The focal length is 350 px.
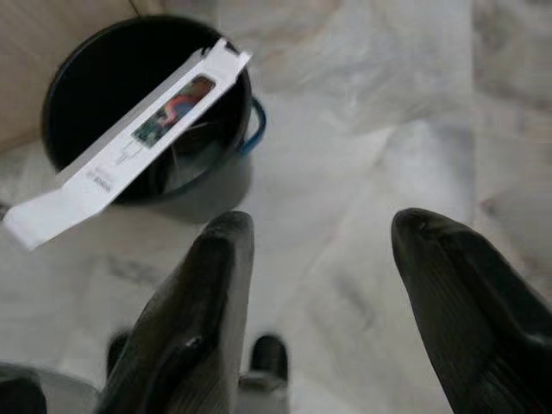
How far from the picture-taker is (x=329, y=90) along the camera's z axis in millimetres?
809

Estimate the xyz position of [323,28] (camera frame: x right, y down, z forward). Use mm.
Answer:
(124, -420, 853)

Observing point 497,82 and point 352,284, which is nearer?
point 352,284

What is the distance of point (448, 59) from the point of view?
0.84 metres

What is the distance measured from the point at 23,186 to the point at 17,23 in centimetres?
42.5

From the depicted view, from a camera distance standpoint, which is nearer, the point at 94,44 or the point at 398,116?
the point at 94,44

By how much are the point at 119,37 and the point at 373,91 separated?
53.6cm

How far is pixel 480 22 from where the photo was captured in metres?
0.86

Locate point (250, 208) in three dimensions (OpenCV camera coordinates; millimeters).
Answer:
(-48, 15, 742)

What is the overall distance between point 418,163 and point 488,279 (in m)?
0.77

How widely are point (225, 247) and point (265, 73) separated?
826mm

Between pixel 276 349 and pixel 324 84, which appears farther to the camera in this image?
pixel 324 84

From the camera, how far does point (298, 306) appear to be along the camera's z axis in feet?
2.24

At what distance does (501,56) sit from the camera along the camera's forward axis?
84.9 centimetres

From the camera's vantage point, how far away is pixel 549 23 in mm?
861

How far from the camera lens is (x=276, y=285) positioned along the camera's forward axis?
69.5 centimetres

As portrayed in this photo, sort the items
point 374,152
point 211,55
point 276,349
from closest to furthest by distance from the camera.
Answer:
point 211,55 < point 276,349 < point 374,152

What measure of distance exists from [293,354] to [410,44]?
29.52 inches

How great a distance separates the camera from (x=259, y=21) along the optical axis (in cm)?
87.2

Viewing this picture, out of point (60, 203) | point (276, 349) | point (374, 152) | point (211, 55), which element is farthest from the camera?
point (374, 152)

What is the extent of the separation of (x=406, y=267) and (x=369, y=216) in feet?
2.16

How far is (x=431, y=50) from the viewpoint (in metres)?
0.84

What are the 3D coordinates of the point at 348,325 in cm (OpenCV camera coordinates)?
(14.5, 23.8, 66.9)
